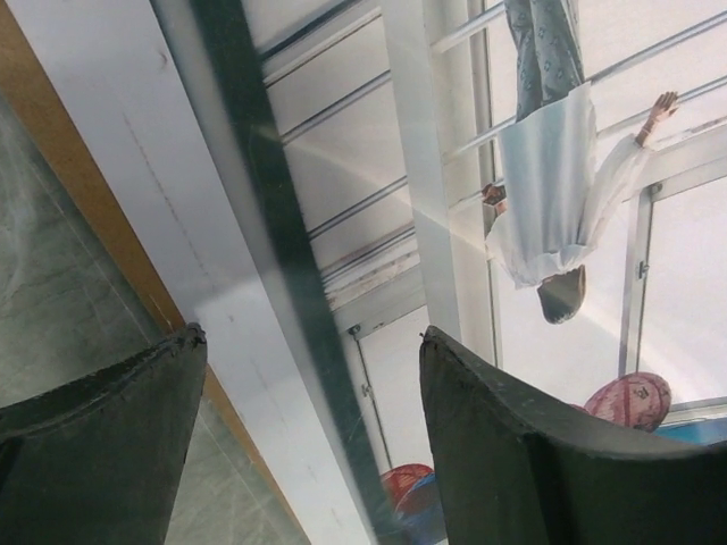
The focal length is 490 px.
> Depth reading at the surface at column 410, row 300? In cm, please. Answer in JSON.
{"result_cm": 18.8}
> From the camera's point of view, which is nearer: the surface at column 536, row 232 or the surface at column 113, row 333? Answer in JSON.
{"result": "surface at column 113, row 333"}
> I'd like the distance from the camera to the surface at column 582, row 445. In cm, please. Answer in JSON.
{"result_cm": 6.4}
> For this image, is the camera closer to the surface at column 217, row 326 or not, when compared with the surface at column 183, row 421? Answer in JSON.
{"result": false}
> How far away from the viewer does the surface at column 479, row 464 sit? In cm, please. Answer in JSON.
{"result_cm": 9.2}
